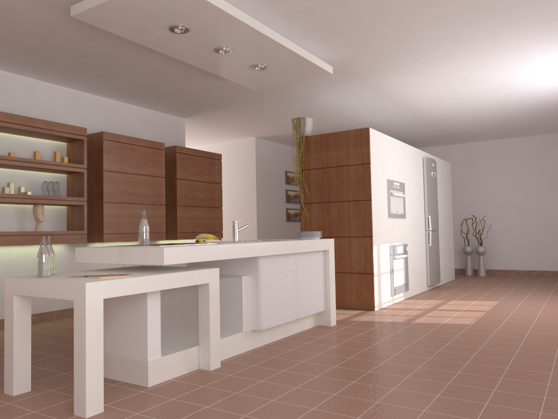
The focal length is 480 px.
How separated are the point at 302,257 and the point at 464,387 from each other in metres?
1.77

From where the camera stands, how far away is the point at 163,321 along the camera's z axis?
114 inches

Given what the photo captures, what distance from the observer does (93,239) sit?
17.3ft

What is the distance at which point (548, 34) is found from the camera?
4.11m

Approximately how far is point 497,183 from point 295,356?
697 cm

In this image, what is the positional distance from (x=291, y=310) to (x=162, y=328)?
131 cm

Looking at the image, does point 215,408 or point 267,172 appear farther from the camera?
point 267,172

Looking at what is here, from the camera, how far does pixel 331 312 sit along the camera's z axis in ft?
14.5

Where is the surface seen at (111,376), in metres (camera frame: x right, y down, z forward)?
(-1.02, 1.02, 2.94)

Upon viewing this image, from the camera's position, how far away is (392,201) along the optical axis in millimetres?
5818

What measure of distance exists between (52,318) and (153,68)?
2774mm

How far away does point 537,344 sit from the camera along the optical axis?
11.8 ft

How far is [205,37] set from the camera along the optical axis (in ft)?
12.1

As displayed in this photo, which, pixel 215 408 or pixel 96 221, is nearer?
pixel 215 408

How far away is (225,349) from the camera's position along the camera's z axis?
11.0 ft

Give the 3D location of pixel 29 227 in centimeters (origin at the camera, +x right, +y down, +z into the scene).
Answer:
(-248, 18, 480)

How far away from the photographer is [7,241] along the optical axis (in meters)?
4.32

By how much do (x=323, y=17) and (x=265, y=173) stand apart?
4.89 meters

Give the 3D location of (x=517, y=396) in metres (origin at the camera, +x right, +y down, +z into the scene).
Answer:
(1.23, 0.96, 2.49)

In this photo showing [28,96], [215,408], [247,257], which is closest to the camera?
[215,408]

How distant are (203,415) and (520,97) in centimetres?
563

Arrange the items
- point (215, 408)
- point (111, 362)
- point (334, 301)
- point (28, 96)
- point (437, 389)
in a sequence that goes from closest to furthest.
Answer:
point (215, 408), point (437, 389), point (111, 362), point (334, 301), point (28, 96)

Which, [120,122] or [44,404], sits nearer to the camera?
[44,404]
